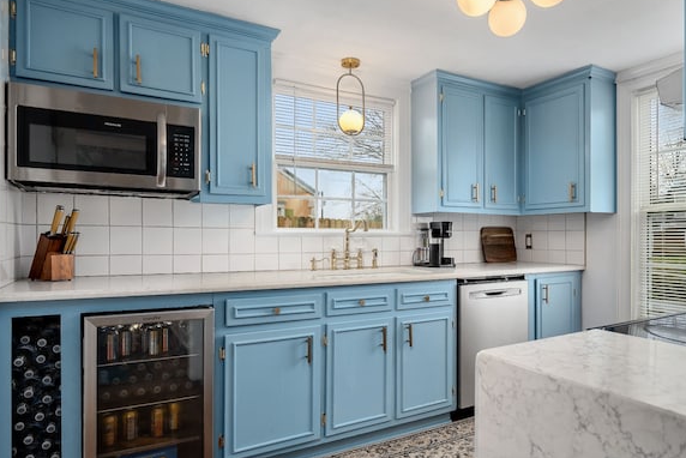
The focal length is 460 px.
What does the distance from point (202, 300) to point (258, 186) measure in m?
0.81

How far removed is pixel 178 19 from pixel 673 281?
11.4ft

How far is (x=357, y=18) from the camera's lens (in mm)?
2567

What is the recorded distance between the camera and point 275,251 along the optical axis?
3045 mm

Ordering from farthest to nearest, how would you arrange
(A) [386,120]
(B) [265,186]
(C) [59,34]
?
(A) [386,120] > (B) [265,186] > (C) [59,34]

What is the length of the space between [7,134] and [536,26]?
2742mm

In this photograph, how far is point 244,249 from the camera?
2945 millimetres

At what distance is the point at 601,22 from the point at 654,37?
468 millimetres

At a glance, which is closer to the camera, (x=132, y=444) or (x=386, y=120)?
(x=132, y=444)

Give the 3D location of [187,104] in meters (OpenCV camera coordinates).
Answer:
(-0.82, -0.66, 2.50)

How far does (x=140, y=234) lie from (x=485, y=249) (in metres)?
2.67

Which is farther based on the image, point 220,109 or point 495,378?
point 220,109

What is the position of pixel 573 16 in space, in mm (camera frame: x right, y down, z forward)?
(1253, -1154, 2517)

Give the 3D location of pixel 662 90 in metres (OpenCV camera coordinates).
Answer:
(0.73, -0.32, 1.05)

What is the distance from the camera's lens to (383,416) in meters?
2.62

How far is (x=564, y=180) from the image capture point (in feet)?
11.3

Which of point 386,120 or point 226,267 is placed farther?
point 386,120

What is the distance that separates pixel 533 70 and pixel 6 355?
11.5 feet

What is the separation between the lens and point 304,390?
237 cm

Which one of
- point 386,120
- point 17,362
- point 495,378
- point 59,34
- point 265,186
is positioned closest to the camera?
point 495,378

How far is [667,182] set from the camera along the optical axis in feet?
10.3

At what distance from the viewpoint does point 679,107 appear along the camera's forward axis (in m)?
1.02

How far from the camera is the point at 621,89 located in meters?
3.39
